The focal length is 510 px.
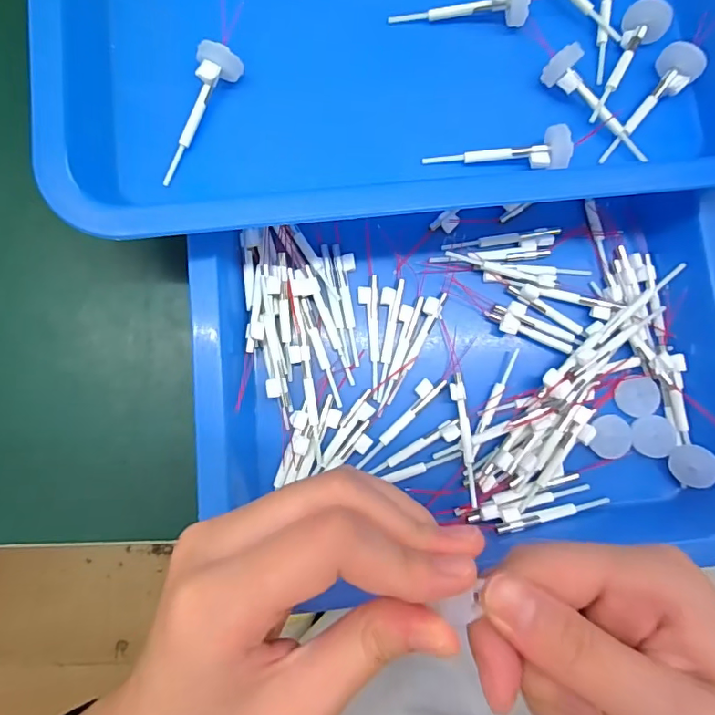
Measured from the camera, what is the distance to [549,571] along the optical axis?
0.163 metres

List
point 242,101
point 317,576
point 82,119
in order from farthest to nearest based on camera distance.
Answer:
point 242,101 > point 82,119 > point 317,576

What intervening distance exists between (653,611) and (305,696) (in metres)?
0.102

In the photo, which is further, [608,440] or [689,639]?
[608,440]

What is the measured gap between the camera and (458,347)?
0.268 meters

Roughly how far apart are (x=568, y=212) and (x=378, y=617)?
22.3 cm

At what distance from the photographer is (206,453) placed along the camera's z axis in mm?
227

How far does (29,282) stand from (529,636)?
661mm

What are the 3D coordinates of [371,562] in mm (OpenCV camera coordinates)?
(4, 54, 138)

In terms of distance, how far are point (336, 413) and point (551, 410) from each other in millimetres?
104

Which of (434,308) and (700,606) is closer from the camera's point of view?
(700,606)

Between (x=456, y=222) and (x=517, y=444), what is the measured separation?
0.119 metres

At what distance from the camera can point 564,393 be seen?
0.821 ft

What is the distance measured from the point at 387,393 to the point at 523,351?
7.6cm

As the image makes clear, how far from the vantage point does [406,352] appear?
262 mm

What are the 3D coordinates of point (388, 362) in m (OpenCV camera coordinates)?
(0.015, 0.002, 0.262)

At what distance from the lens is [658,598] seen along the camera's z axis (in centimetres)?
15.0

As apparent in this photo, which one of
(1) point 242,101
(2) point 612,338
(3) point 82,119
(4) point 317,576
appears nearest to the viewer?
(4) point 317,576

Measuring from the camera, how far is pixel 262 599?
134 millimetres

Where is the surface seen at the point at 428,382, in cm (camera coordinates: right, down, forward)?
(3.6, 1.2, 26.2)

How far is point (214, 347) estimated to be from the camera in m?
0.230

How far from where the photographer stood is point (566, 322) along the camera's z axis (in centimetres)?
26.8

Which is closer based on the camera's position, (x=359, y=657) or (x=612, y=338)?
(x=359, y=657)
